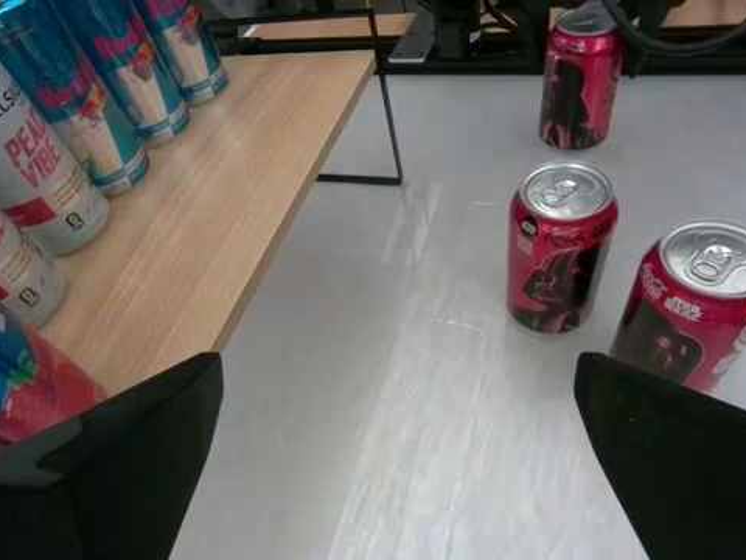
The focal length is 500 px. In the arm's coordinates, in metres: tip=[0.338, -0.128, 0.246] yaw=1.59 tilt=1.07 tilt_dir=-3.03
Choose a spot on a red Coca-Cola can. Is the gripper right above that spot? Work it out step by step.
Red Coca-Cola can: at (704, 301)
Going straight down, the gripper lands: below the picture
Offset right in the picture: about 0.150 m
Offset up in the picture: about 0.102 m
Picture right, in the arm's axes = (cos(yaw), sin(yaw)) = (cos(1.59), sin(1.59)) = (-0.019, 1.000)
Picture up, in the arm's axes = (-sin(yaw), cos(yaw)) = (-1.000, -0.019)
Move = offset right * picture right + offset up * picture up = 0.150 * (-0.019, 1.000) + 0.102 * (-1.000, -0.019) = (-0.105, 0.148) m
New position = tip + move = (0.338, -0.128) + (-0.105, 0.148) = (0.233, 0.020) m
Distance to move = sqrt((-0.105)^2 + 0.148^2) = 0.181 m
Lined up (within 0.02 m)? 0.181 >= 0.02, so no
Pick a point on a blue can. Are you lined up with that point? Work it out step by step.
Blue can: at (17, 24)
Going straight down, the gripper lands: below the picture
Offset right in the picture: about -0.193 m
Offset up in the picture: about 0.231 m
Picture right, in the arm's axes = (cos(yaw), sin(yaw)) = (cos(1.59), sin(1.59)) = (-0.019, 1.000)
Picture up, in the arm's axes = (-sin(yaw), cos(yaw)) = (-1.000, -0.019)
Move = offset right * picture right + offset up * picture up = -0.193 * (-0.019, 1.000) + 0.231 * (-1.000, -0.019) = (-0.227, -0.197) m
New position = tip + move = (0.338, -0.128) + (-0.227, -0.197) = (0.111, -0.325) m
Distance to move = sqrt((-0.227)^2 + (-0.197)^2) = 0.301 m
Lined up (within 0.02 m)? 0.301 >= 0.02, so no
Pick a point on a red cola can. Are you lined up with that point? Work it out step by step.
Red cola can: at (583, 61)
Going straight down, the gripper lands: below the picture
Offset right in the picture: about 0.171 m
Offset up in the picture: about 0.371 m
Picture right, in the arm's axes = (cos(yaw), sin(yaw)) = (cos(1.59), sin(1.59)) = (-0.019, 1.000)
Picture up, in the arm's axes = (-sin(yaw), cos(yaw)) = (-1.000, -0.019)
Move = offset right * picture right + offset up * picture up = 0.171 * (-0.019, 1.000) + 0.371 * (-1.000, -0.019) = (-0.374, 0.164) m
New position = tip + move = (0.338, -0.128) + (-0.374, 0.164) = (-0.036, 0.036) m
Distance to move = sqrt((-0.374)^2 + 0.164^2) = 0.408 m
Lined up (within 0.02 m)? 0.408 >= 0.02, so no
